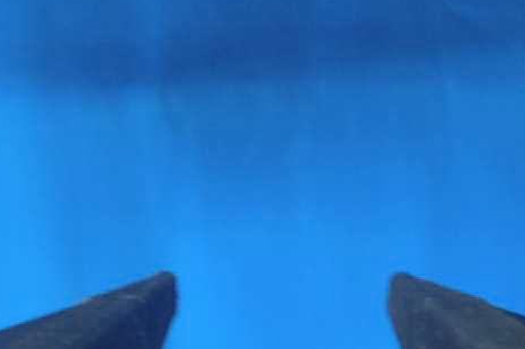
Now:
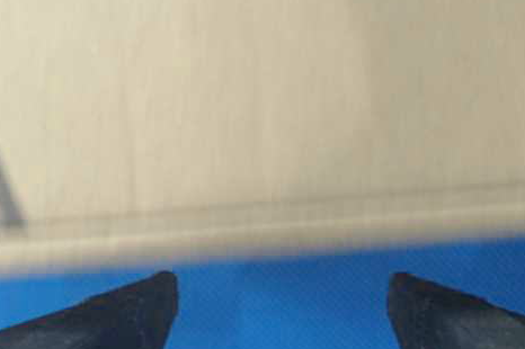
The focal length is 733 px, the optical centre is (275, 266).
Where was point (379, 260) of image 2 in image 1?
out of view
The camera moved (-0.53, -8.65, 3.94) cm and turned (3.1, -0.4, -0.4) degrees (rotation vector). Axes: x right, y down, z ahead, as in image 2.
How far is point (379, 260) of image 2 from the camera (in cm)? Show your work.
Match in image 1: out of view, so can't triangulate
Depth ≈ 18.6 cm
